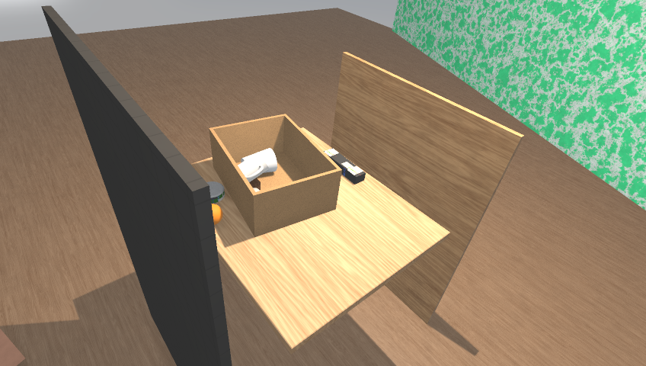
Depth reading at pixel (500, 252)?
(a) 7.3 feet (b) 3.6 feet (c) 15.2 feet
-> a
Please tell me the depth of the box at (346, 166) as seen from the camera.
(a) 4.6 feet (b) 2.5 feet (c) 1.3 feet
-> a
Distance between pixel (500, 252) and the box at (346, 166) please
(a) 4.6 feet (b) 9.9 feet
-> a
Find the distance between the mug at (253, 167) and the camera.
(a) 2.3 feet (b) 4.0 feet (c) 7.0 feet
-> b
Which one is more distant from the lens: pixel (356, 90) or pixel (214, 189)?
(a) pixel (214, 189) (b) pixel (356, 90)
-> b
